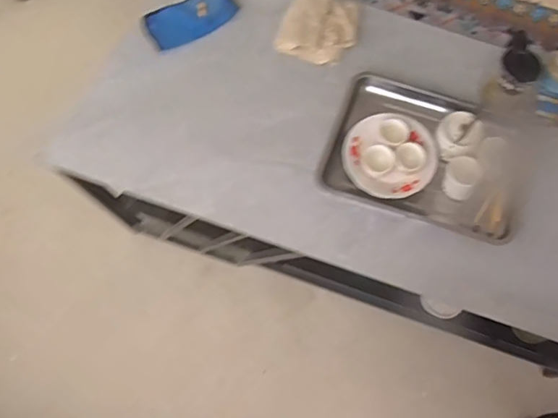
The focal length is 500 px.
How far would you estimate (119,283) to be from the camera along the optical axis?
143.2cm

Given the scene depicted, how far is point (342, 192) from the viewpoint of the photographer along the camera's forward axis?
914 mm

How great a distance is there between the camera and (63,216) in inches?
58.47

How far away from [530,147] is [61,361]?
1.213 meters

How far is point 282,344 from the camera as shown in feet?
4.363

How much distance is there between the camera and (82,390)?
1348 mm

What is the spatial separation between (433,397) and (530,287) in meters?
0.517

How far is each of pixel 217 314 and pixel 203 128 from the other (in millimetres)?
560

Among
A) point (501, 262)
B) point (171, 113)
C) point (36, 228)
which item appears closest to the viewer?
point (501, 262)

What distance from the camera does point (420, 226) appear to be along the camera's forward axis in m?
0.880

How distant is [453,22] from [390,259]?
75.7cm

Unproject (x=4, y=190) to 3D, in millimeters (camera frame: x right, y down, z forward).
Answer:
(-709, -55, 1510)

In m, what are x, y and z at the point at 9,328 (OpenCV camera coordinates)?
(-0.648, 0.293, 1.430)

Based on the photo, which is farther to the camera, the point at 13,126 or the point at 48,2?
the point at 48,2

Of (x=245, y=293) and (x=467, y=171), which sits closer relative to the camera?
(x=467, y=171)

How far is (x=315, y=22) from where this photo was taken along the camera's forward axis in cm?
103.4

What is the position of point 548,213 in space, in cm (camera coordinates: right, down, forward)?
(52.3, 1.1, 89.8)

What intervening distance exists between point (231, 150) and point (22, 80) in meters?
0.933

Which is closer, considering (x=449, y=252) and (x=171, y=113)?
(x=449, y=252)

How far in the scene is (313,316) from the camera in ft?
4.350

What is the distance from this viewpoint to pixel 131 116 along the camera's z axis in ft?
3.236

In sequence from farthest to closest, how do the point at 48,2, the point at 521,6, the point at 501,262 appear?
the point at 48,2
the point at 521,6
the point at 501,262

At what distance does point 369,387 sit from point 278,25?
0.890 meters
